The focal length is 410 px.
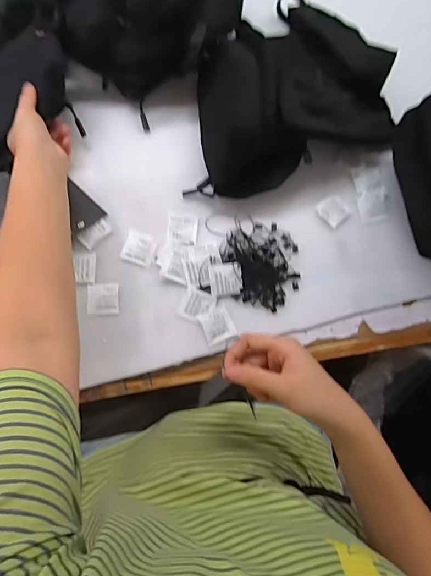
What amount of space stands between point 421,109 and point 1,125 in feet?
1.66

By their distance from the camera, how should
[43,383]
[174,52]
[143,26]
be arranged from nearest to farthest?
[43,383] < [143,26] < [174,52]

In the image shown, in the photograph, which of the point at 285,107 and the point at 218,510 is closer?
the point at 218,510

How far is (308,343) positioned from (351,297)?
3.39 inches

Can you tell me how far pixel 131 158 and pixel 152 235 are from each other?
0.385 feet

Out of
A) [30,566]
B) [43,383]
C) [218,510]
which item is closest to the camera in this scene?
[30,566]

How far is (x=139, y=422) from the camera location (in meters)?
0.56

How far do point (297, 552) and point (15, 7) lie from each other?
65.3cm

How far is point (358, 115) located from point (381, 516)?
0.47 metres

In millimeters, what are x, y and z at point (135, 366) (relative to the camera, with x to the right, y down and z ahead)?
(-100, 98, 501)

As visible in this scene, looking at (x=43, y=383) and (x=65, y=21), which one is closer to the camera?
(x=43, y=383)

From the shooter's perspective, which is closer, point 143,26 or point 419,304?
point 143,26

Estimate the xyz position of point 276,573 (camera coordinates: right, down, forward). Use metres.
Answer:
(0.042, 0.199, 0.275)

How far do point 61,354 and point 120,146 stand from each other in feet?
1.15

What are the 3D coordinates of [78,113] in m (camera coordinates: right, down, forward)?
(-0.187, -0.237, 0.562)

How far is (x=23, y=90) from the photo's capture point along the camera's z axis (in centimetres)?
49.9

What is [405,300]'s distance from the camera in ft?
1.80

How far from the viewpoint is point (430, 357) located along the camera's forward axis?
1.925 ft

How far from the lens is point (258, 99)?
48.2 centimetres

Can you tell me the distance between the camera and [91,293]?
50.9cm

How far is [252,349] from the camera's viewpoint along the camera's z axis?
392 mm

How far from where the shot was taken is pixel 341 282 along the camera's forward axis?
549 mm

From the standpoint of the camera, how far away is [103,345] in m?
0.50
